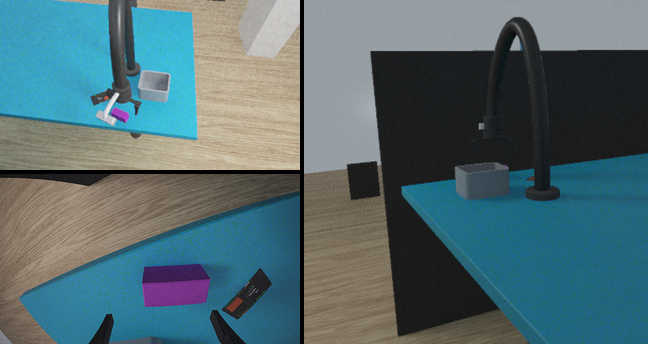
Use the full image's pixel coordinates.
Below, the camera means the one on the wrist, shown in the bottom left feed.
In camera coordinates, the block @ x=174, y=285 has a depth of 12.6 centimetres.
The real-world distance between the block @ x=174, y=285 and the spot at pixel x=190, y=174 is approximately 83.6 centimetres.
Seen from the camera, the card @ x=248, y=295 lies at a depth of 17.5 centimetres.
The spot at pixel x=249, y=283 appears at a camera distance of 16.6 centimetres.
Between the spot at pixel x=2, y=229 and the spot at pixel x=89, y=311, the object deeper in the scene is the spot at pixel x=2, y=229.
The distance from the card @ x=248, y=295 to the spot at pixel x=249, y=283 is 2.3 centimetres.
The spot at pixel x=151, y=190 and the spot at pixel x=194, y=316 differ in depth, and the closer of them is the spot at pixel x=194, y=316.
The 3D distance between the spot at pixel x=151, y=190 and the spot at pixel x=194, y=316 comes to 76.9 centimetres.
